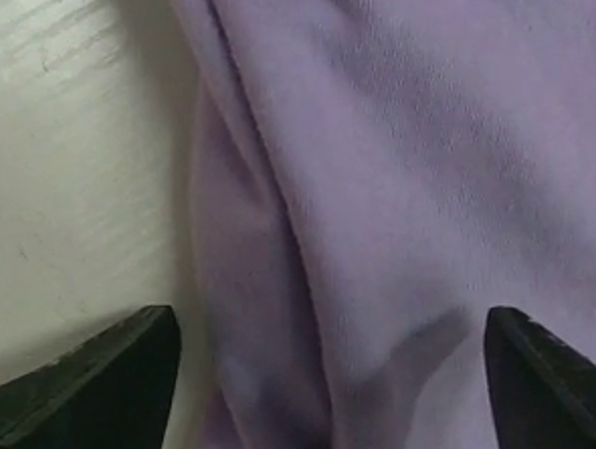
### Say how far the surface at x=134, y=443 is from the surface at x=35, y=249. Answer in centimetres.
4.0cm

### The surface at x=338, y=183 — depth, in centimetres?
13.7cm

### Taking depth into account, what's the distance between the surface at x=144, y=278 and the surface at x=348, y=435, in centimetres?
4.9cm

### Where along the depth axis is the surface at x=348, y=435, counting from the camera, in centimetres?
14.7cm

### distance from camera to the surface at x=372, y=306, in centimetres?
14.4cm

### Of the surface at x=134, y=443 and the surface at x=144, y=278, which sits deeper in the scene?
The surface at x=144, y=278

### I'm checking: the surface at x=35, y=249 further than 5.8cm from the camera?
Yep

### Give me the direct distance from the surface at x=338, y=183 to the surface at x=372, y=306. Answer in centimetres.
2.4cm

